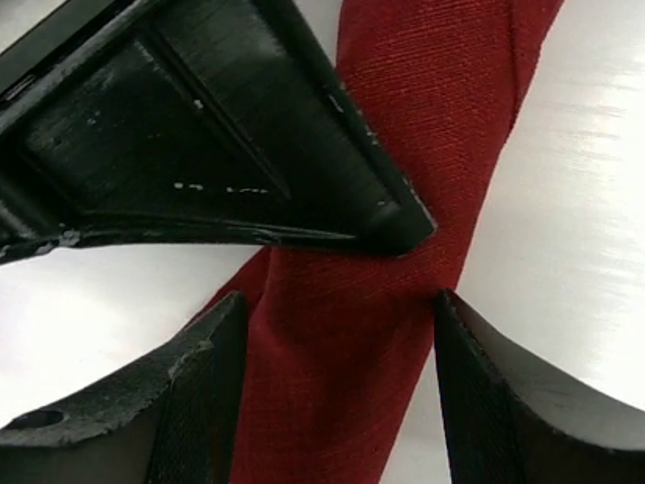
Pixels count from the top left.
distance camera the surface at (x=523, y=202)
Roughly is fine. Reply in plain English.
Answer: 16 centimeters, roughly.
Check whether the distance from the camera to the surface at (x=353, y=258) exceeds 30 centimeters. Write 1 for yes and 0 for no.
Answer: 0
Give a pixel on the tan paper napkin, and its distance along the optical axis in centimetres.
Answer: I'd need a view that shows the tan paper napkin, and this one doesn't.
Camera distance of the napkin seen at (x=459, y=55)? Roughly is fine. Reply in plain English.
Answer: Its depth is about 14 centimeters.
